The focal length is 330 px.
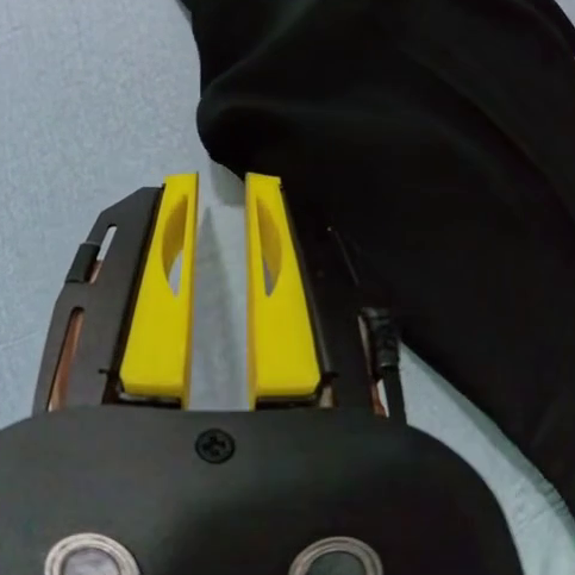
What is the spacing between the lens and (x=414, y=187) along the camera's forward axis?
16.5 cm

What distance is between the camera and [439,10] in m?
0.158

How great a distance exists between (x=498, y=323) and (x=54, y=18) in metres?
0.382

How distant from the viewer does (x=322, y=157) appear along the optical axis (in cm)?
16.3

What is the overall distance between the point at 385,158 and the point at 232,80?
0.299 ft

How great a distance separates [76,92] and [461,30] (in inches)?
10.51

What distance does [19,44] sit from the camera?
163mm

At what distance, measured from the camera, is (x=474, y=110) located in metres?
0.163

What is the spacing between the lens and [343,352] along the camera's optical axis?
0.258 feet

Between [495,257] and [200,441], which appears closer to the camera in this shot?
[200,441]

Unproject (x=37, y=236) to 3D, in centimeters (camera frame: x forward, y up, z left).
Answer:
(17.5, 2.4, 16.0)

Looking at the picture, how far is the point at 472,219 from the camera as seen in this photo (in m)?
0.167

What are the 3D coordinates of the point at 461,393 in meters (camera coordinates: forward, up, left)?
(0.181, -0.064, -0.099)

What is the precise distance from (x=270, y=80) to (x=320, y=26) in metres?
0.046

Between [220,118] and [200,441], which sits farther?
[220,118]

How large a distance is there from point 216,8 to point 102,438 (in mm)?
219

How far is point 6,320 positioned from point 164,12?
0.809 ft

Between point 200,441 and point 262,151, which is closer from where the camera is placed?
point 200,441

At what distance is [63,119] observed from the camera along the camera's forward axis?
16.9 centimetres

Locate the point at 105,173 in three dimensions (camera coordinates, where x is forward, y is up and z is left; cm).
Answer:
(17.2, 6.5, 10.9)

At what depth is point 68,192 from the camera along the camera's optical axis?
0.568 ft
